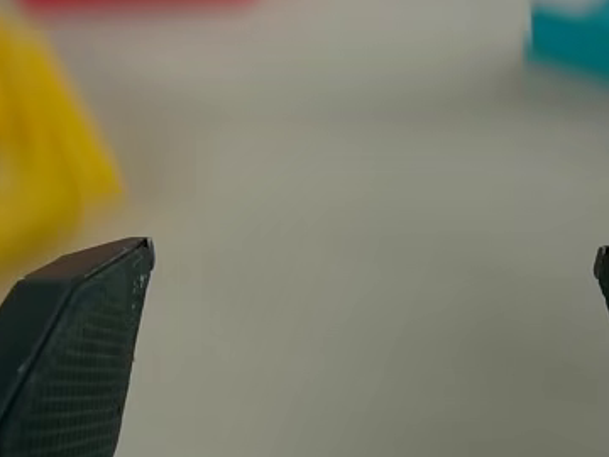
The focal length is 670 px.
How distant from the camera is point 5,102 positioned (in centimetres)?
28.9

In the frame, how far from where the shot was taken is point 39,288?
75mm

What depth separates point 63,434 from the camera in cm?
6.8

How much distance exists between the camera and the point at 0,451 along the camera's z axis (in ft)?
0.191

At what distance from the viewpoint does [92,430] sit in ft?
0.244

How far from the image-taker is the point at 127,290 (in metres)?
0.090
